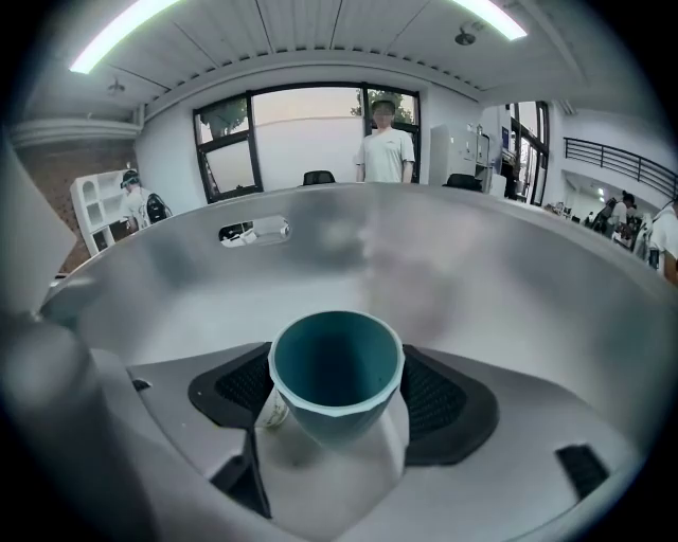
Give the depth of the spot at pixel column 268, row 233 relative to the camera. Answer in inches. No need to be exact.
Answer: About 82 inches from the camera.
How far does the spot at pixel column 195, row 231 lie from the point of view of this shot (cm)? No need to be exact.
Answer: 14 centimeters or so.
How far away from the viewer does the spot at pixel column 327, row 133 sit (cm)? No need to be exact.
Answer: It's roughly 191 centimeters from the lens.
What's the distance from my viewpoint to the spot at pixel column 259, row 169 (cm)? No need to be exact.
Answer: It's roughly 198 centimeters from the lens.
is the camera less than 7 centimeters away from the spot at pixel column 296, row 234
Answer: no
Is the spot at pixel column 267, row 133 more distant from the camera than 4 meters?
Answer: no
